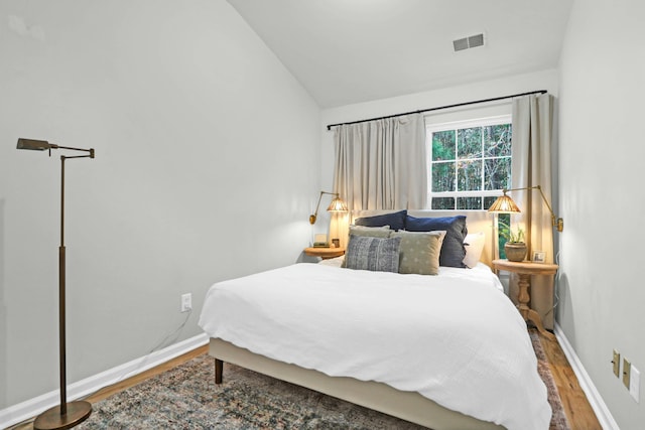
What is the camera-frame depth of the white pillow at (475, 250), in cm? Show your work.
Edge pixels: (473, 233), (472, 268)
True size parallel to the image plane ≈ 31.6 cm
Size in pixels = √((473 − 472)² + (268 − 233)²) = 35 px
Focal length ≈ 330 px
Depth = focal length × true size / size in pixels = 330 × 31.6 / 35 = 297.9 cm
